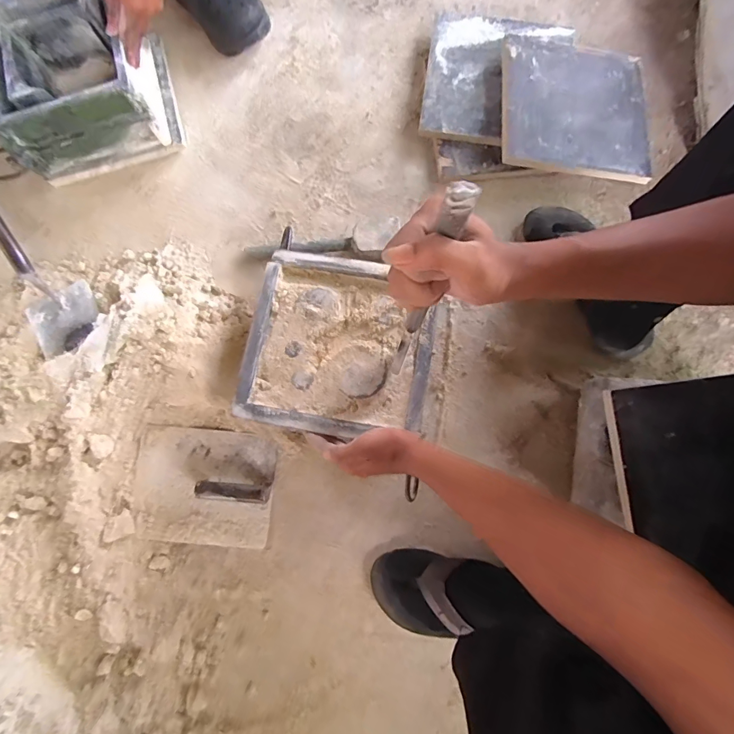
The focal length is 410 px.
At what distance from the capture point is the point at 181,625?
1.899 feet

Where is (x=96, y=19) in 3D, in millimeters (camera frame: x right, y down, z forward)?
(-399, -512, 611)

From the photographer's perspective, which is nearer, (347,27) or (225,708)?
(225,708)

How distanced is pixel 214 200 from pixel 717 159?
27.79 inches

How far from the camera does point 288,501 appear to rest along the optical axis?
2.049 ft

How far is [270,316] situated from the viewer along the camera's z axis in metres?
0.563

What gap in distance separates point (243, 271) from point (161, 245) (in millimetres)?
157

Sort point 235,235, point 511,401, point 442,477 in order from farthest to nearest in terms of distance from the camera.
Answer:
point 235,235 > point 511,401 > point 442,477

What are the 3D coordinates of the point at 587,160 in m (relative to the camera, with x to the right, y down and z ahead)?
(0.353, -0.332, 0.665)

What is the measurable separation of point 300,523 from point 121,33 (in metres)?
0.764

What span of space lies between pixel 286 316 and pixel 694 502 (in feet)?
1.673

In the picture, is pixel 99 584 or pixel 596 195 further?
pixel 596 195

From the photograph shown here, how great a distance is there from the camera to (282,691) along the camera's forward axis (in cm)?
58.5

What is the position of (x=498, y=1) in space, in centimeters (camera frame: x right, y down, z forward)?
(24.7, -68.6, 77.8)

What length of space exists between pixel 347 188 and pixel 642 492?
616 millimetres

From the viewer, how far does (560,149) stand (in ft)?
2.177

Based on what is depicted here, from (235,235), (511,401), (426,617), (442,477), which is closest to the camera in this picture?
(442,477)

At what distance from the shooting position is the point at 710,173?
47.0 cm

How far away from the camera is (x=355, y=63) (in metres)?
0.749

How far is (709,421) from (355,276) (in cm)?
44.0

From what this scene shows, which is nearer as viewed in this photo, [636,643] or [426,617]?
[636,643]

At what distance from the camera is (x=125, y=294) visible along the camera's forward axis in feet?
2.090

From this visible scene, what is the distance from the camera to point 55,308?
0.675 m
